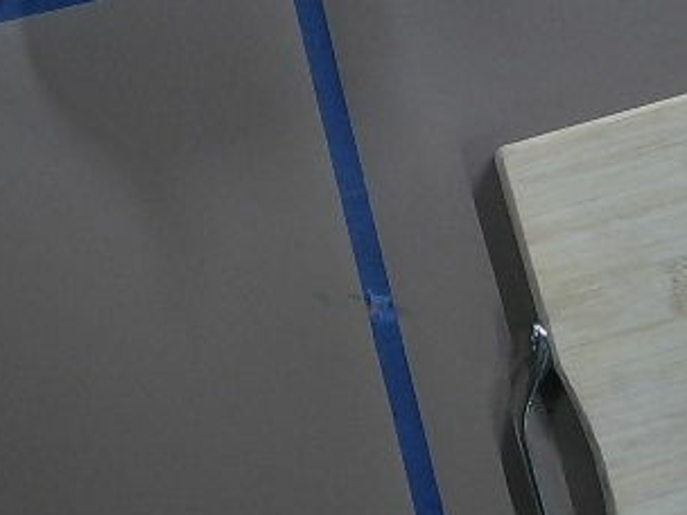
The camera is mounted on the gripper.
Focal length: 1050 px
lens-to-point column 609, row 353 distance: 361 mm
point column 545, row 10 distance from point column 102, row 215: 174 mm
camera range to point column 102, row 215: 380 mm
point column 545, row 10 depth value: 367 mm
lens-to-point column 227, row 50 distance: 375 mm
